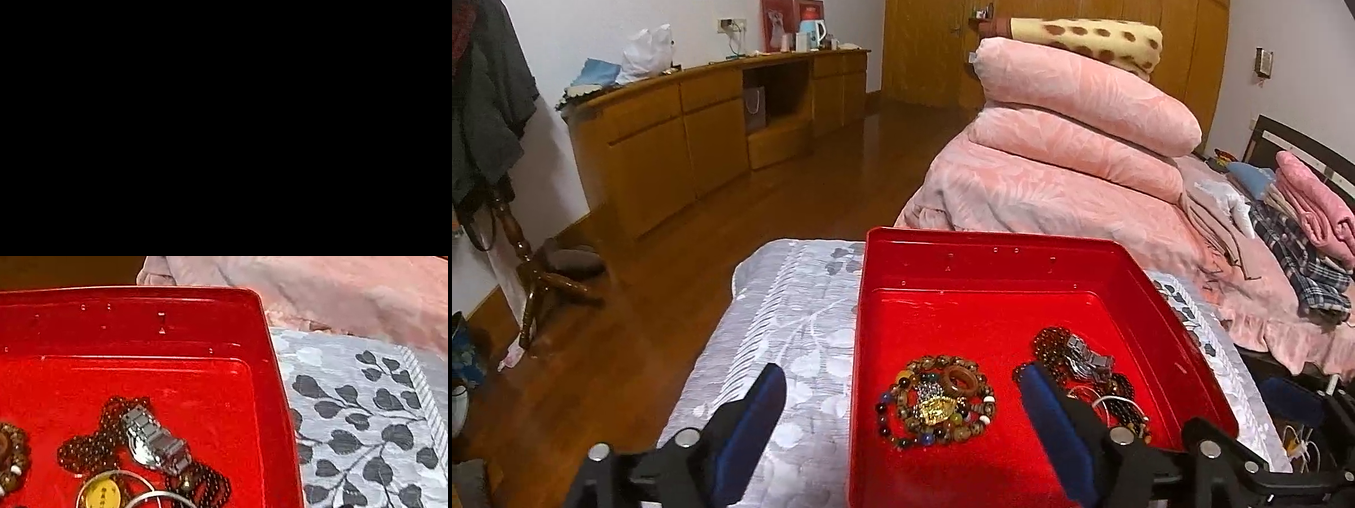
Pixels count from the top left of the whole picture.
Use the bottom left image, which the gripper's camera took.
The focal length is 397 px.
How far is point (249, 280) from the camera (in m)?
0.669
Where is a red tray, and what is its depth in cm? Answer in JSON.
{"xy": [285, 436], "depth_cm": 19.2}
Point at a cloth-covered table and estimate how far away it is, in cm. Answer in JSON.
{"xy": [375, 423], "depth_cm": 27.6}
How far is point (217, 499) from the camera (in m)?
0.231
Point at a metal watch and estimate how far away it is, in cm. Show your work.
Pixel: (153, 439)
Endpoints: (121, 419), (183, 470)
Size in pixels = √((183 − 121)² + (470 − 419)²) = 80 px
True size ≈ 5.0 cm
Distance from the camera = focal length × true size ÷ size in pixels = 397 × 5.0 ÷ 80 = 24.8 cm
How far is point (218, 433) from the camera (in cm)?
27.1
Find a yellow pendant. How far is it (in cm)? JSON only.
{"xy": [103, 500], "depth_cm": 22.3}
